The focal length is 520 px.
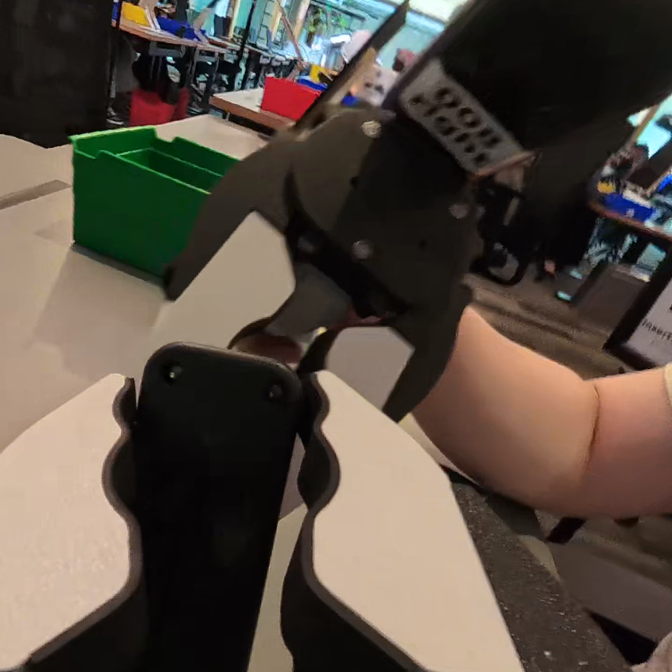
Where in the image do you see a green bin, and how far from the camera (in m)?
(136,211), 0.508 m

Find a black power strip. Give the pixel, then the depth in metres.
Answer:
(209,498), 0.114 metres

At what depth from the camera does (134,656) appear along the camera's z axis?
0.064 m

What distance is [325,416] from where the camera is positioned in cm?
11.0

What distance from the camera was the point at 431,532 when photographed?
0.273 ft

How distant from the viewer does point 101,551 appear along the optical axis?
0.220 ft

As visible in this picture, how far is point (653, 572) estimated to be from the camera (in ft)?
5.877

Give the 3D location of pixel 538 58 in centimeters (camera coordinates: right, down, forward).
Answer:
(4.1, -5.8, 13.9)

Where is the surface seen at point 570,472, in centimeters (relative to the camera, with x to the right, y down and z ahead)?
(15.6, 10.3, 39.5)

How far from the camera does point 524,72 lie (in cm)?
14.5

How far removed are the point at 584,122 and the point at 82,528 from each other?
0.143 m

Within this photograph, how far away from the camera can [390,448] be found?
0.103 metres

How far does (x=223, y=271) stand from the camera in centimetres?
16.3
